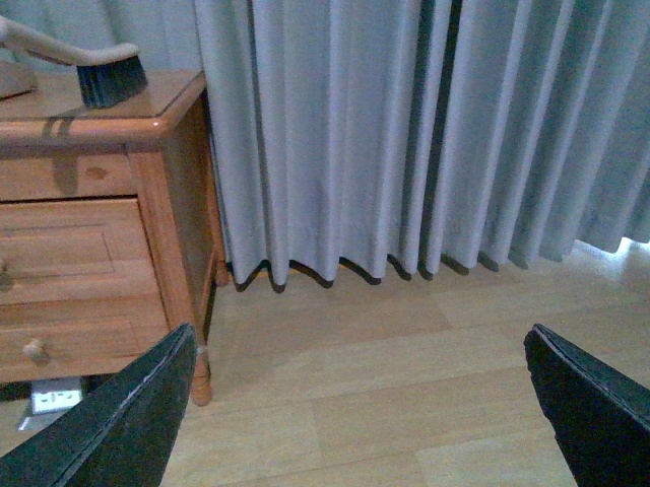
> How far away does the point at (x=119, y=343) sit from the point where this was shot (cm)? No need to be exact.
61 cm.
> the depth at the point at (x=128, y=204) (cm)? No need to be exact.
51 cm.
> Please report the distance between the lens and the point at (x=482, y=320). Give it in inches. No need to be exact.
37 in.
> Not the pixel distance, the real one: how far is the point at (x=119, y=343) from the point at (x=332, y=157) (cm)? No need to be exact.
51 cm.
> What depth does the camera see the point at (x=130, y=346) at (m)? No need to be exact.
0.62 m.
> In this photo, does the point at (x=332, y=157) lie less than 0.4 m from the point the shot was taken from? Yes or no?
No.
